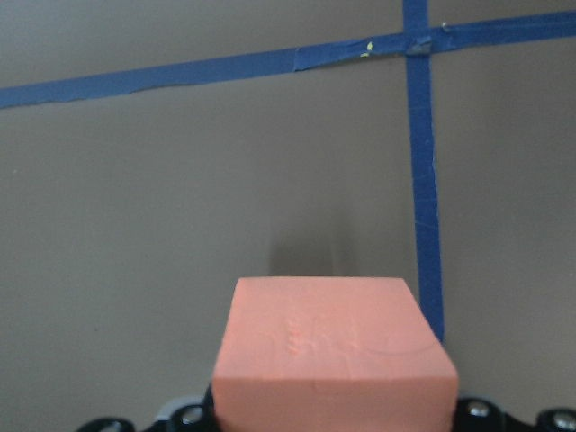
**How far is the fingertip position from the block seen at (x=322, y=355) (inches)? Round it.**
2

